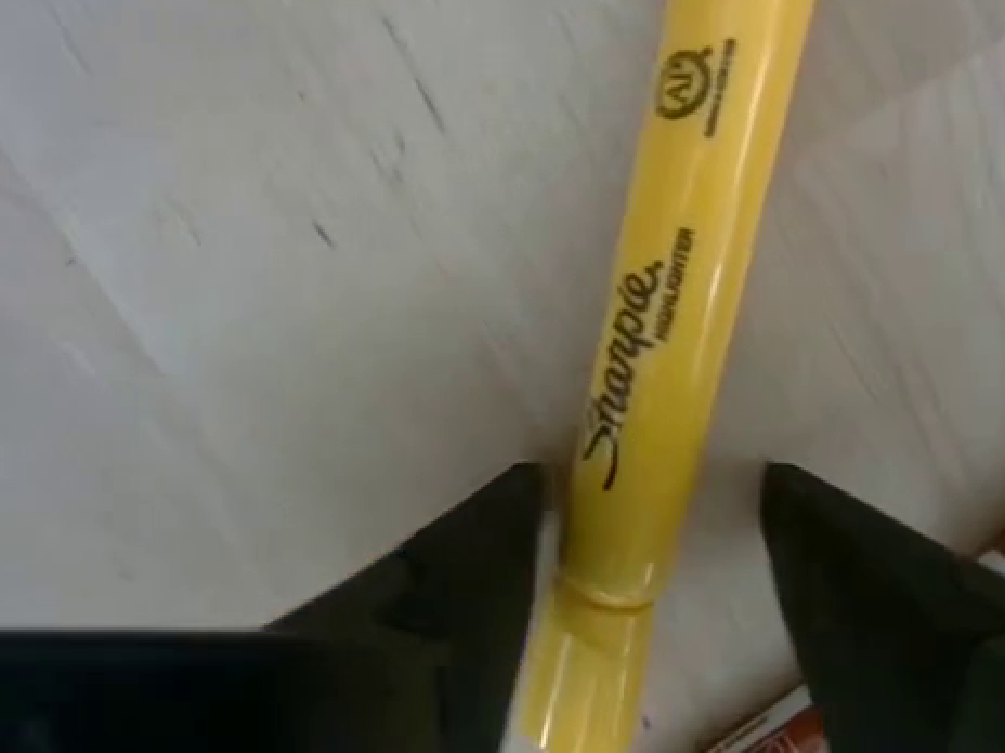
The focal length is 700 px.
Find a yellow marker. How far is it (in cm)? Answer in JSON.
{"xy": [735, 14], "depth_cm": 7.8}
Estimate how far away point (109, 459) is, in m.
0.11
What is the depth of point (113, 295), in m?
0.10
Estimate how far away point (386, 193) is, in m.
0.10
